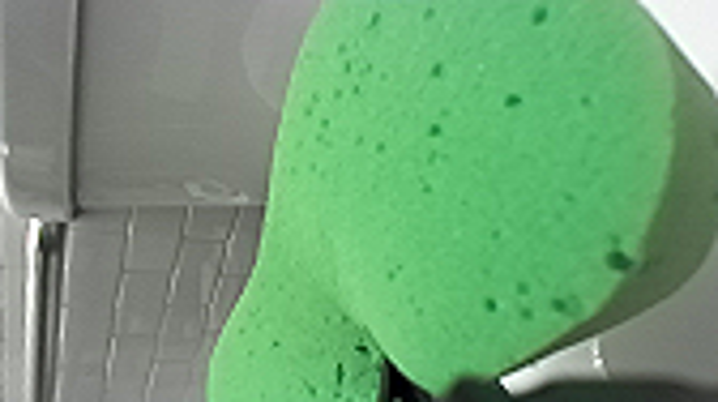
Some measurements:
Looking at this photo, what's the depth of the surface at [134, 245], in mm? 605
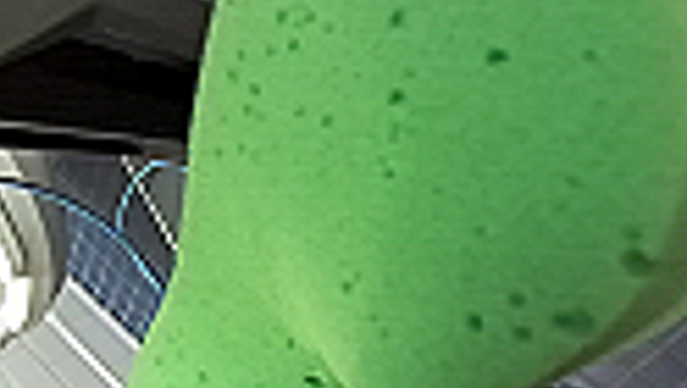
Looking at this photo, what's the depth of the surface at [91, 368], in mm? 1097
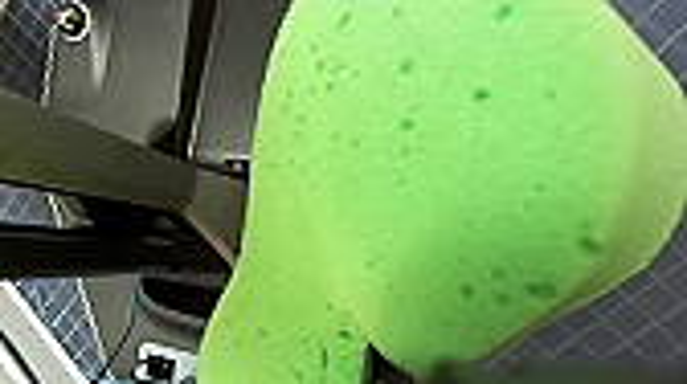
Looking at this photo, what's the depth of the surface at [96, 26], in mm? 474
